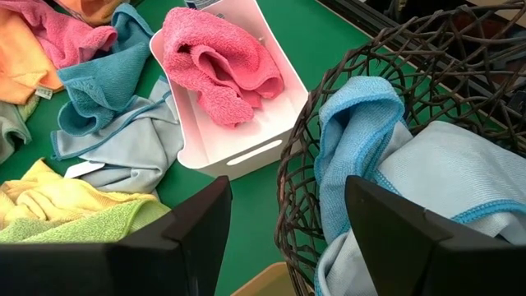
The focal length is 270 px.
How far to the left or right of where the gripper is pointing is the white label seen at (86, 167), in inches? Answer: left by 9.6 inches
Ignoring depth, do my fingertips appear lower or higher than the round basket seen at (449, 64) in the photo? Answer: lower
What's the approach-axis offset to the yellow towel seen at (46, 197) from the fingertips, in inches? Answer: 7.1 inches
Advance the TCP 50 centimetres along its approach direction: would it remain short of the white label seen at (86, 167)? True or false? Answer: false
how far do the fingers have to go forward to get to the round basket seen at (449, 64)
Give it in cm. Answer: 16.4 centimetres
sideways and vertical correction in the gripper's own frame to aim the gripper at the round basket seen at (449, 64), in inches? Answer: right by 6.5 inches and up by 1.6 inches
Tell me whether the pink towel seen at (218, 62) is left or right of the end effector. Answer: left
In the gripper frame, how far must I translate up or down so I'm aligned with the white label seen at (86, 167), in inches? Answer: down by 3.6 inches
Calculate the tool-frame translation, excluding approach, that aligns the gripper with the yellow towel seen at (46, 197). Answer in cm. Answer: left by 27.3 centimetres and down by 11.5 centimetres
